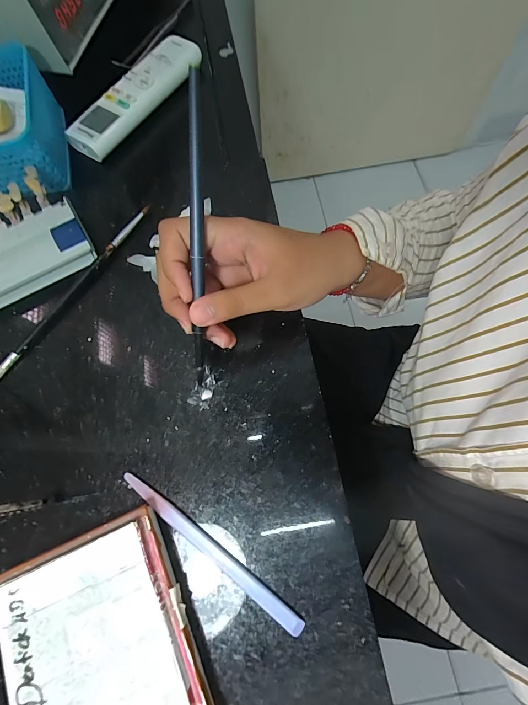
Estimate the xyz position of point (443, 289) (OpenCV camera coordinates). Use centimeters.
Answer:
(12.6, -4.4, 22.7)

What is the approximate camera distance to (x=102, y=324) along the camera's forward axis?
25.0 cm

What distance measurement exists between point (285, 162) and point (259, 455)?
4.053ft

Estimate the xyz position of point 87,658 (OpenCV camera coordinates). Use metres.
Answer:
(-0.092, 0.161, 0.170)

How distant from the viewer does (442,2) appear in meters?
0.686

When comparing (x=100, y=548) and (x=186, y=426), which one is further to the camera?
(x=186, y=426)

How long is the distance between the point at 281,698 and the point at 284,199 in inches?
53.52

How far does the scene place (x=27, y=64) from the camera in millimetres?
290

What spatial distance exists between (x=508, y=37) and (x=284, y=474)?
137.7 cm

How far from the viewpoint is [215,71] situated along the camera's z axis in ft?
1.214

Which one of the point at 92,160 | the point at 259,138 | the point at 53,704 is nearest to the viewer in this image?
the point at 53,704

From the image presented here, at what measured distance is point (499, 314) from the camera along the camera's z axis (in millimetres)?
184

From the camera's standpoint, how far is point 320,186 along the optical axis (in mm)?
1286

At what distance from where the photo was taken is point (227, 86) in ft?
1.183

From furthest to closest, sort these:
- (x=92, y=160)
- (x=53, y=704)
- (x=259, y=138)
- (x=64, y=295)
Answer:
(x=259, y=138) > (x=92, y=160) > (x=64, y=295) > (x=53, y=704)

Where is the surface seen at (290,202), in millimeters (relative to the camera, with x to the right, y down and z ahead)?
(108, -604, 1299)

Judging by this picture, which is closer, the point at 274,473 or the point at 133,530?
the point at 133,530

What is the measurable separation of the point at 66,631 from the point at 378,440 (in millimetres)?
319

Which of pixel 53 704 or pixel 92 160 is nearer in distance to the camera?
pixel 53 704

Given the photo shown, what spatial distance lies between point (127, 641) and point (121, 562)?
0.037 meters

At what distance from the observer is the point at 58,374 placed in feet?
0.791

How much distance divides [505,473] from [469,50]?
48.58 inches

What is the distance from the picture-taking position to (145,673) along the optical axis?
0.549 feet
